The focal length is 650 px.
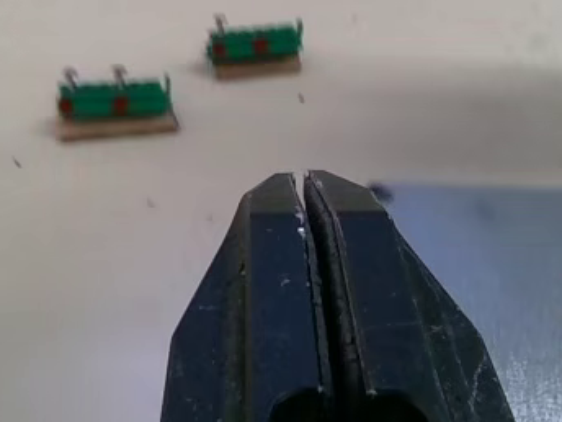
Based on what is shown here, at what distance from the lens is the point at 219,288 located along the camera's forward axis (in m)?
0.073

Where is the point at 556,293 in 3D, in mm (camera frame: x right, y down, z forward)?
(70, 21, 171)

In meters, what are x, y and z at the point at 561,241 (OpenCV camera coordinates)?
(0.077, 0.008, 0.183)

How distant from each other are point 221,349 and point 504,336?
0.113 meters

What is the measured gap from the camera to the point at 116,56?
11.98 inches

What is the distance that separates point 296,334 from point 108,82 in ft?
0.819

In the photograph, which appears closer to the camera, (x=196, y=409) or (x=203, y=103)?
(x=196, y=409)

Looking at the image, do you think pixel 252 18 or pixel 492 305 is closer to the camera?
pixel 492 305

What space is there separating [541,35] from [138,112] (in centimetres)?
23.7

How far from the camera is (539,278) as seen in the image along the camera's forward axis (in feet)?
0.570

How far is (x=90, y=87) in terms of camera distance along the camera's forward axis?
0.862 ft

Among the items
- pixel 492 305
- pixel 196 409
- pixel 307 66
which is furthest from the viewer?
pixel 307 66

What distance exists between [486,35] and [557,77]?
1.81 inches

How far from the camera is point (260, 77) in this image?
30.5cm

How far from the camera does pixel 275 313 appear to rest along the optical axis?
0.068 m

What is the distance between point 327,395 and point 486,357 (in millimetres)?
17

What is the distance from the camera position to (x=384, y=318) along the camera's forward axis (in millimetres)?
67

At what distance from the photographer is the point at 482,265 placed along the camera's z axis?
0.174 m

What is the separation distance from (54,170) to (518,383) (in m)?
0.181

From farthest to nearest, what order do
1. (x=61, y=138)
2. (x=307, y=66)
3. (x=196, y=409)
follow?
(x=307, y=66) > (x=61, y=138) > (x=196, y=409)

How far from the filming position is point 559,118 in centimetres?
31.3

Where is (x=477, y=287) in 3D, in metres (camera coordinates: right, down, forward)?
(0.050, 0.019, 0.170)
